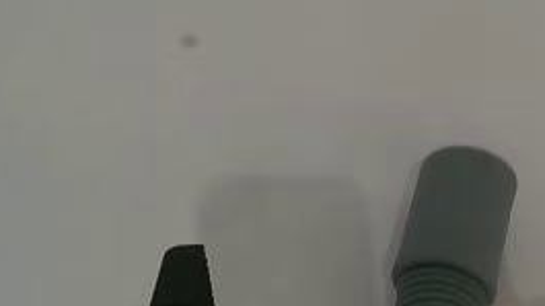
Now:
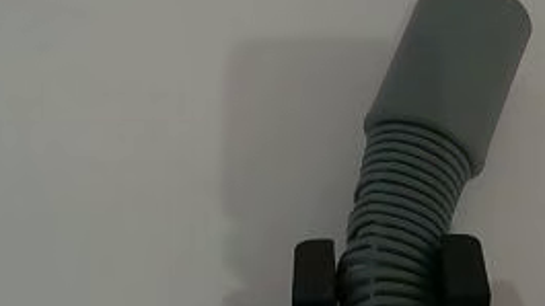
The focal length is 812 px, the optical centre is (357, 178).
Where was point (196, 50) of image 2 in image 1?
[199, 209]
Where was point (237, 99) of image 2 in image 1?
[238, 250]
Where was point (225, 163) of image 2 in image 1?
out of view
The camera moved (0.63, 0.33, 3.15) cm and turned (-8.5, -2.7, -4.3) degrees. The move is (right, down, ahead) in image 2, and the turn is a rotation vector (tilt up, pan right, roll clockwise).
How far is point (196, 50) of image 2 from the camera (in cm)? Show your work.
Match in image 1: (199, 209)
Lens distortion: small
Corrected for the turn = (199, 209) rotated by (8.5, 2.7, 4.3) degrees = (240, 78)
Disparity in x = 240 - 196 = 44 px
Pixels from centre = 240 - 357 = -117 px
Depth = (focal length * move right - pixels from centre * move ahead) / disparity = (812 * 0.63 - (-117) * 3.15) / 44 = (511.56 - (-368.55)) / 44 = 880.11 / 44 = 20.0 cm
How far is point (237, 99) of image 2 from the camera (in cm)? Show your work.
Match in image 1: (238, 250)
Lens distortion: small
Corrected for the turn = (238, 250) rotated by (8.5, 2.7, 4.3) degrees = (277, 122)
Disparity in x = 277 - 237 = 40 px
Pixels from centre = 277 - 357 = -80 px
Depth = (focal length * move right - pixels from centre * move ahead) / disparity = (812 * 0.63 - (-80) * 3.15) / 40 = (511.56 - (-252)) / 40 = 763.56 / 40 = 19.1 cm
